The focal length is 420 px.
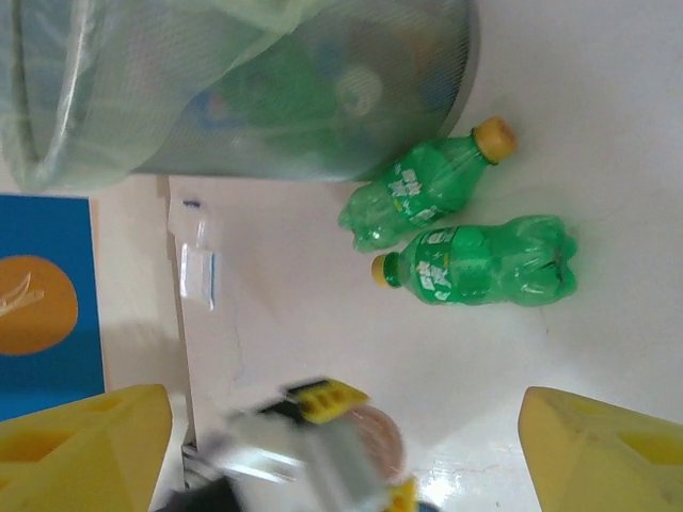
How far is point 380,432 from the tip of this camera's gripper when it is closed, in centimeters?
18.0

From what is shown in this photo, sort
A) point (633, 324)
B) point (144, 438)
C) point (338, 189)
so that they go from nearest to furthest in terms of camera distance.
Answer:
1. point (144, 438)
2. point (633, 324)
3. point (338, 189)

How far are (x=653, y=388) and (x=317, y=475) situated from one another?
8.92 inches

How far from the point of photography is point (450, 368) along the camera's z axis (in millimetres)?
369

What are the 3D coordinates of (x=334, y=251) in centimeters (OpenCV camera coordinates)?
(-0.6, -0.5, 47.5)

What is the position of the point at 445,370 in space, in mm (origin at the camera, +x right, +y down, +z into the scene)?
(95, 102, 373)

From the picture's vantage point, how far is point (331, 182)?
18.74 inches

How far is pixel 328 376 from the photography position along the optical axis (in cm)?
49.0

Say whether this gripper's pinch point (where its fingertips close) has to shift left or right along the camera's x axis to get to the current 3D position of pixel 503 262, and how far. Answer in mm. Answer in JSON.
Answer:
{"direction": "right", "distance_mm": 107}

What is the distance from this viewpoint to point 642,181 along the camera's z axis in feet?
0.86

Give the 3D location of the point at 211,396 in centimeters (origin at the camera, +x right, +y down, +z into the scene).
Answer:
(-21.8, 24.0, 71.5)

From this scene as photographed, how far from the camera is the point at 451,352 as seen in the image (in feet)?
1.21

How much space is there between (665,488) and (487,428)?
0.32 m

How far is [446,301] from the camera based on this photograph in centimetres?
31.3

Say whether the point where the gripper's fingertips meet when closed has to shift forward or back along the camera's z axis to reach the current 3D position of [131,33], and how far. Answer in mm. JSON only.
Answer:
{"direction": "forward", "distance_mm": 68}

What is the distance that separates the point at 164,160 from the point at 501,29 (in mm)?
273

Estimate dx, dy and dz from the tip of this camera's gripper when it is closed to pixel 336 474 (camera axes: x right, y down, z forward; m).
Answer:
(-0.003, 0.057, 0.080)

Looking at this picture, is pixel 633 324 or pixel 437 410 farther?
pixel 437 410

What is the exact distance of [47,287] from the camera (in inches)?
27.99

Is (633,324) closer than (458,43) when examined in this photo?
Yes

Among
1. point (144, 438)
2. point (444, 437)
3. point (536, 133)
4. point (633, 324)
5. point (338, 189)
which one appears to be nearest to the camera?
point (144, 438)

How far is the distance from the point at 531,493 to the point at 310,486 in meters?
0.24

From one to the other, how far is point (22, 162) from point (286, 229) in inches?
11.89

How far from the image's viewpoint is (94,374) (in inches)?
28.97

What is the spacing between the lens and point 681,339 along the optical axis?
251 millimetres

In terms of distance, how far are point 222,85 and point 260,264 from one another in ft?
1.31

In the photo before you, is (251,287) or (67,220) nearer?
(251,287)
